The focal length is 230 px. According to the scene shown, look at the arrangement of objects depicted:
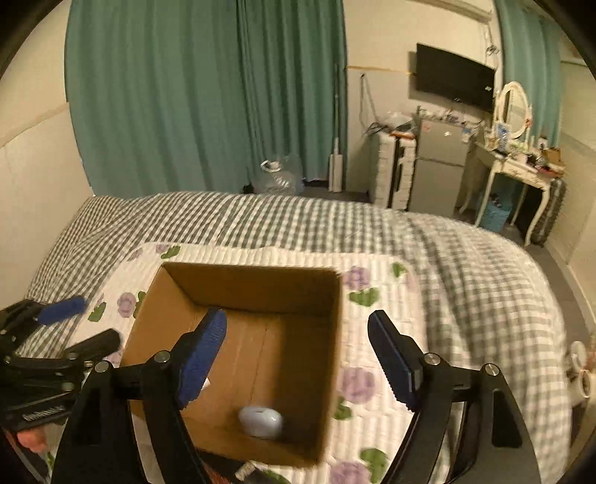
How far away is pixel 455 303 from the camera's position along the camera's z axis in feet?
0.855

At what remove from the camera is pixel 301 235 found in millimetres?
420

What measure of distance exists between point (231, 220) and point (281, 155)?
71.37 inches

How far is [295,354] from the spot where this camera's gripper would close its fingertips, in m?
0.171

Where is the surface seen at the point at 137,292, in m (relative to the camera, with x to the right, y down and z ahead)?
(-0.286, 0.076, 0.333)

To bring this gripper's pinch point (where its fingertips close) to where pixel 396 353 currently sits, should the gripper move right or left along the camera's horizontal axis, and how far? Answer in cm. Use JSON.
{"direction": "right", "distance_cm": 3.8}

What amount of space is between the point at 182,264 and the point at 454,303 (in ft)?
1.182

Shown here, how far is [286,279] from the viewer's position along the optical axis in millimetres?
239

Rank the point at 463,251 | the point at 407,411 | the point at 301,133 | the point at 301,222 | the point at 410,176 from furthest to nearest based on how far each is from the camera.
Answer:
the point at 301,133
the point at 410,176
the point at 301,222
the point at 463,251
the point at 407,411

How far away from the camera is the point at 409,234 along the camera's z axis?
0.397 meters

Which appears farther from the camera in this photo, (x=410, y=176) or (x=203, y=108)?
(x=410, y=176)

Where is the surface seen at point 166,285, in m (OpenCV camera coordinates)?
(-0.166, 0.044, 0.255)

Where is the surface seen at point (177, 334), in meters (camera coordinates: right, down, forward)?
(-0.166, 0.116, 0.272)

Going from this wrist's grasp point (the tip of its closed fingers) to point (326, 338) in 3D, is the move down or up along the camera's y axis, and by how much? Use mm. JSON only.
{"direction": "down", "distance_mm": 77}

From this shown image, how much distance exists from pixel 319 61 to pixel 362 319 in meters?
2.029

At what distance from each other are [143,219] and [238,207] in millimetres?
258

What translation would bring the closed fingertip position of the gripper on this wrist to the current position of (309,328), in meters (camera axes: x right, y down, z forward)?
(0.015, 0.066, 0.162)

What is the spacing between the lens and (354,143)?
1.800 m

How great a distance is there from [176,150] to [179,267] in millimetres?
1211

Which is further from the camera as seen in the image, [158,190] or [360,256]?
[158,190]

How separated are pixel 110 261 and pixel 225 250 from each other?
28.0cm

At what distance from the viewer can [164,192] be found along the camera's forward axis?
3.804ft

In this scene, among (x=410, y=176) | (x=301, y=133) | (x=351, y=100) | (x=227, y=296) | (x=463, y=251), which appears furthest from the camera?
(x=301, y=133)

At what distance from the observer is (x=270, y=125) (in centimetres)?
189.7

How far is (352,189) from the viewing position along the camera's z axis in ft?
6.825

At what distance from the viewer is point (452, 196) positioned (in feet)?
4.702
